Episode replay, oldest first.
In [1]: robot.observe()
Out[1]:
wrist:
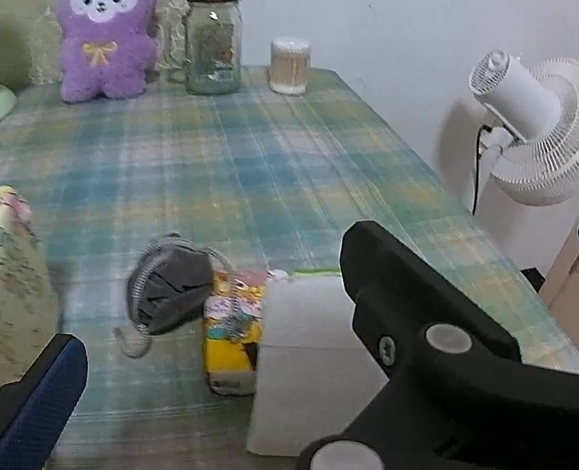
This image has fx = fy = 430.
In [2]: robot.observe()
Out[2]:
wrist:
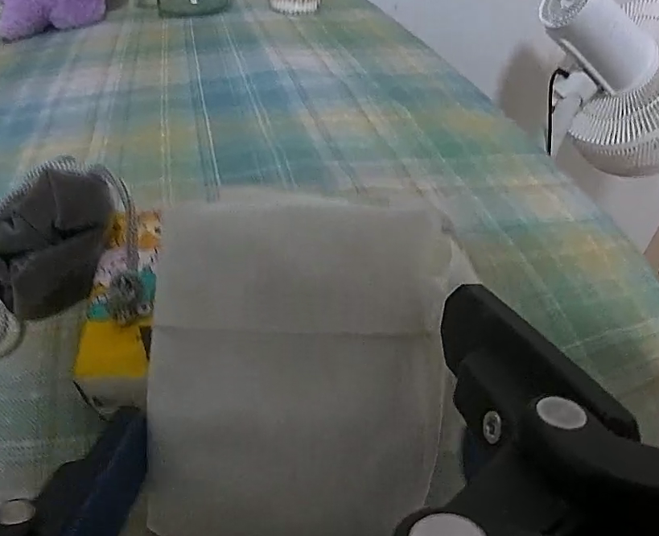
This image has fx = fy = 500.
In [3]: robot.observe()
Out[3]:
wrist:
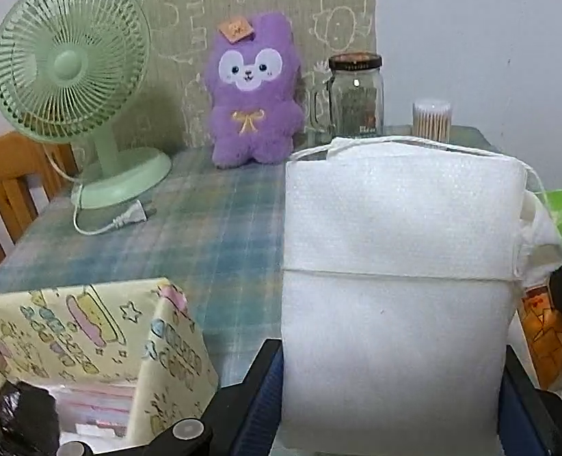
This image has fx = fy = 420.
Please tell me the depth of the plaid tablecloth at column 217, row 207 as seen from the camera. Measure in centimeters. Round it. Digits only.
52

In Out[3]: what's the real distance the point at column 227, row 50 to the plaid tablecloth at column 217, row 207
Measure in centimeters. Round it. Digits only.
23

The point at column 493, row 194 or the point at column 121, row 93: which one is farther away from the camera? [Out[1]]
point at column 493, row 194

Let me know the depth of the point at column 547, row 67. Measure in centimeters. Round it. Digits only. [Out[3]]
59

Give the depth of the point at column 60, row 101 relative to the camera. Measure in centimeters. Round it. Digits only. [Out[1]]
51

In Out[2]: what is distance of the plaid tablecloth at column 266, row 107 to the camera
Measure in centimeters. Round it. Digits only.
29

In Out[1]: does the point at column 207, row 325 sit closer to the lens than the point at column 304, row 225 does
yes

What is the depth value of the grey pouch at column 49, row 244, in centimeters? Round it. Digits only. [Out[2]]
14

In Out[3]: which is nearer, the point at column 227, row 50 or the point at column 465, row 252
point at column 465, row 252

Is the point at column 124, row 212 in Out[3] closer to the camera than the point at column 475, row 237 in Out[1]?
no

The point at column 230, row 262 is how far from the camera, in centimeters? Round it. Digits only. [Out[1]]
30

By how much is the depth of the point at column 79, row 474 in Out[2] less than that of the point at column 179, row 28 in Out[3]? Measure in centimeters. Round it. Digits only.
53

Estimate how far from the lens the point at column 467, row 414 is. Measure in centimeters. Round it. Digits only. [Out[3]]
9

